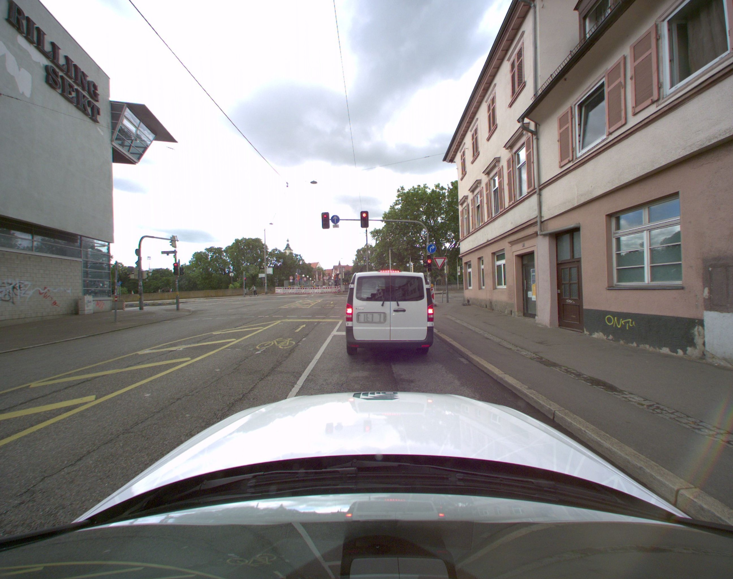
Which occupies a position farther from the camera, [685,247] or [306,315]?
[306,315]

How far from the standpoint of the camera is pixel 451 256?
49.8 m

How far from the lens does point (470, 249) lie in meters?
16.9

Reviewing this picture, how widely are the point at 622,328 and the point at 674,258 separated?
183 cm

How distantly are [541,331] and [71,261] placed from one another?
79.7 feet

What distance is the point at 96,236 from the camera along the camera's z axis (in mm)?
16744

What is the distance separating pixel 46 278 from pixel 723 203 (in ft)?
82.8

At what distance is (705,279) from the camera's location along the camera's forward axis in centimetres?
483

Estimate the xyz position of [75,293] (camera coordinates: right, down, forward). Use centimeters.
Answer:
(-1767, 34, 1634)

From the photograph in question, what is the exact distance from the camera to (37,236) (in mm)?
14212

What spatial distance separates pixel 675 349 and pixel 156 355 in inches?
425

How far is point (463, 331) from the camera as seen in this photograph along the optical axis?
335 inches

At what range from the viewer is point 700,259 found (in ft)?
16.0

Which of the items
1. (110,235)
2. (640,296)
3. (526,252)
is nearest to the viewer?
(640,296)

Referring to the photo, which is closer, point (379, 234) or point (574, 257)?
point (574, 257)

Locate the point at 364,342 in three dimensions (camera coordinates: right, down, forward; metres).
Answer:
(-0.15, 1.07, 5.48)

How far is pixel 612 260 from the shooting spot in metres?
6.85

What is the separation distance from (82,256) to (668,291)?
26493 mm

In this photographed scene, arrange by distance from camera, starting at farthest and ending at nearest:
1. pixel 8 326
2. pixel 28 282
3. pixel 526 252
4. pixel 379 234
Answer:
pixel 379 234, pixel 28 282, pixel 8 326, pixel 526 252

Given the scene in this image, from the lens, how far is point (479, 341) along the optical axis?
23.4ft

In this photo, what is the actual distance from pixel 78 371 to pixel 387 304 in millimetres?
6048

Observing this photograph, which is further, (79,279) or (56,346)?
(79,279)

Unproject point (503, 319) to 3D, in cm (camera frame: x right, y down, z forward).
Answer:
(525, 124, 1094)
